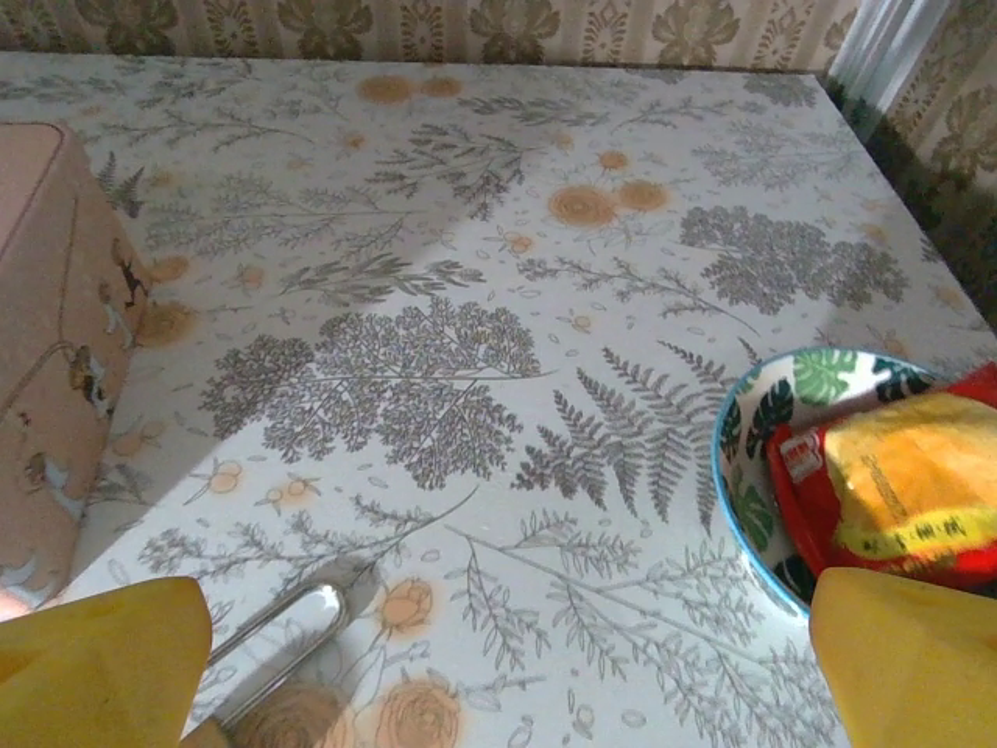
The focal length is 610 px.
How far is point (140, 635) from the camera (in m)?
0.078
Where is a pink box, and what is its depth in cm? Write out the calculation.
Position in the image: (73, 284)
Edge pixels: (74, 137), (74, 546)
Size in pixels = 546 − 137 = 409 px
Real size ≈ 16.4 cm
Distance = focal length × real size / size in pixels = 610 × 16.4 / 409 = 24.5 cm
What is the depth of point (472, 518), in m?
0.248
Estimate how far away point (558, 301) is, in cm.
32.2
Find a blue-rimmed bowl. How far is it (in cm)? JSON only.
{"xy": [804, 388], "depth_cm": 24.3}
